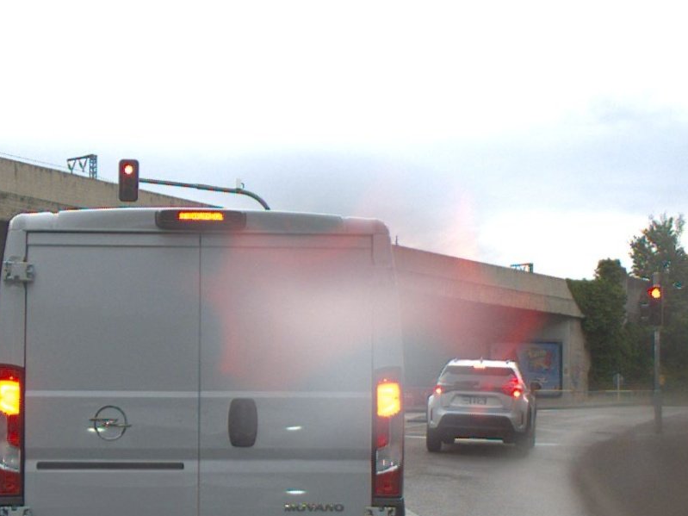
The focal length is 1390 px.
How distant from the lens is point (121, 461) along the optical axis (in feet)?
21.4

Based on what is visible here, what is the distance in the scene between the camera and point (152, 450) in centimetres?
657

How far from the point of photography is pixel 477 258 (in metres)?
64.1

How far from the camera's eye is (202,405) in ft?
21.6

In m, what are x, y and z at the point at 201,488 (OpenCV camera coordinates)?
(-0.68, 1.05, 6.58)

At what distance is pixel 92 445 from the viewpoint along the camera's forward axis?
21.4 feet

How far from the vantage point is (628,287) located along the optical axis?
257 ft

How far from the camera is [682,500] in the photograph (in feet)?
47.0

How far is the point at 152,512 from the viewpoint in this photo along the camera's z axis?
6519mm

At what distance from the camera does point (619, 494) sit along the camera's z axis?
49.7ft
